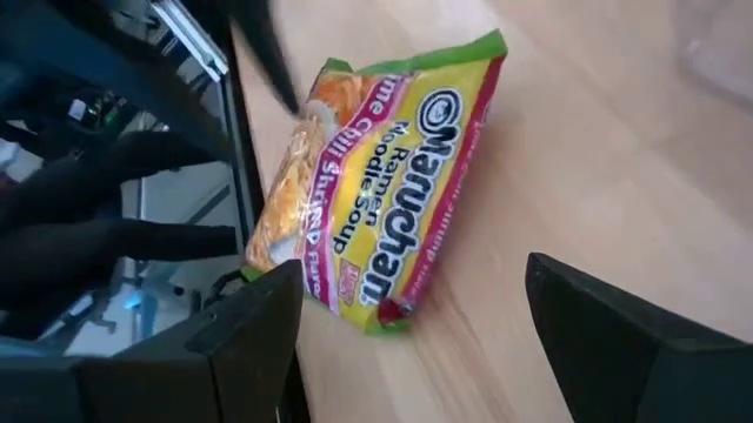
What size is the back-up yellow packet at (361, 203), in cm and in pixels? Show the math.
Actual span: about 12.8 cm
Opposite edges: (322, 302), (420, 55)
Apparent span = sqrt((420 - 322)^2 + (302 - 55)^2) = 266 px
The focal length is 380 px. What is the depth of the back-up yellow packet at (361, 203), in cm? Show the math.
Depth = focal length * actual span / apparent span = 380 * 12.8 / 266 = 18.3 cm
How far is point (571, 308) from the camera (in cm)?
8.2
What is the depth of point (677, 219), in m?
0.13
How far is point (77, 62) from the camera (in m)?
0.14
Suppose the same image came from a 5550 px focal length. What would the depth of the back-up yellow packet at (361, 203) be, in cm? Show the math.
Depth = focal length * actual span / apparent span = 5550 * 12.8 / 266 = 267.1 cm
